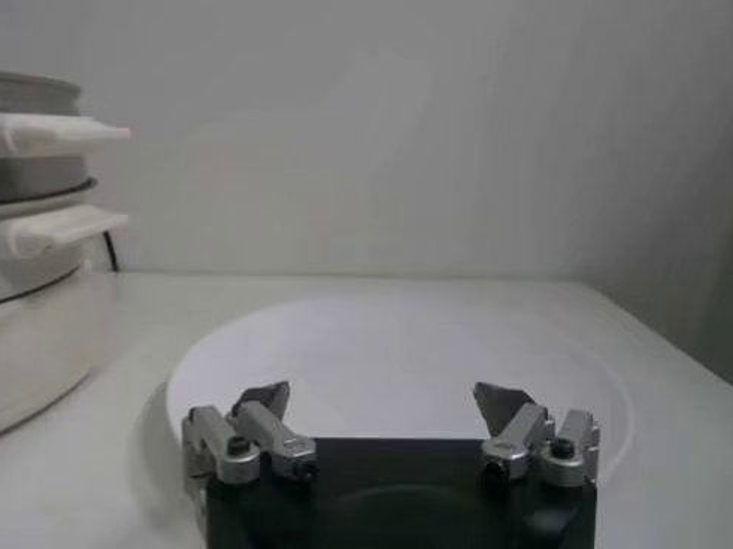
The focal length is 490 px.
viewer distance to pixel (220, 479) = 14 centimeters.
nearer item, pixel (335, 100) vs pixel (23, 88) = Pixel (23, 88).
pixel (23, 88) distance from pixel (70, 287) = 13 centimeters.
distance from pixel (566, 114) to pixel (220, 479) = 59 centimeters.
measured depth of pixel (566, 114) = 59 centimeters.
pixel (406, 154) depth value = 61 centimeters.
depth of pixel (70, 287) = 35 centimeters.
pixel (412, 112) depth from viewpoint = 59 centimeters.
